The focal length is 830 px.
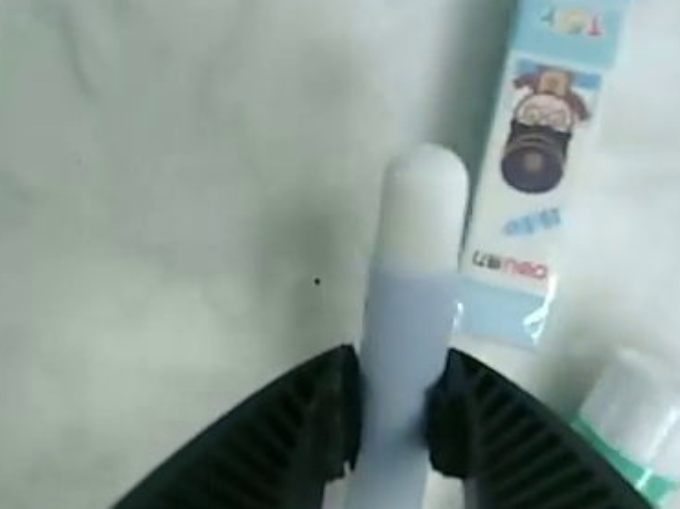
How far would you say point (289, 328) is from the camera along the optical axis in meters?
0.152

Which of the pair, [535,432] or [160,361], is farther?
[160,361]

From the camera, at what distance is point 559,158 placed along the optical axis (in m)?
0.129

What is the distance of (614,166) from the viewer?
5.38 inches

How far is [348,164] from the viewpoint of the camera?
0.471 feet

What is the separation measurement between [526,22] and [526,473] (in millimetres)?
68

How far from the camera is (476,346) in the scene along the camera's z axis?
14.7 cm

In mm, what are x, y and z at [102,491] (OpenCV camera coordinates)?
(-45, 45, 164)

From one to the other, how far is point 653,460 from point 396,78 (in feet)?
0.249

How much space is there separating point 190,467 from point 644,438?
2.83 inches

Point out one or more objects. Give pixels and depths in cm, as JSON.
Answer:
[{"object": "small blue box", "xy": [546, 155], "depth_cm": 12.9}, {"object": "pale pen", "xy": [410, 247], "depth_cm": 11.7}, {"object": "glue stick", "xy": [644, 419], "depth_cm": 13.2}]

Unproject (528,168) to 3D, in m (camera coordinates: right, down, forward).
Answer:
(0.030, -0.014, 0.130)

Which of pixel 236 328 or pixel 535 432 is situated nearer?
pixel 535 432

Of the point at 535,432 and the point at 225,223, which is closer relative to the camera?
the point at 535,432

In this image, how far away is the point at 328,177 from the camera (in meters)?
0.145

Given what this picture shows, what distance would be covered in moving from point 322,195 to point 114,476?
6.8 centimetres

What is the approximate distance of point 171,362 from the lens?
0.156 m

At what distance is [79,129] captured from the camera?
0.490 feet
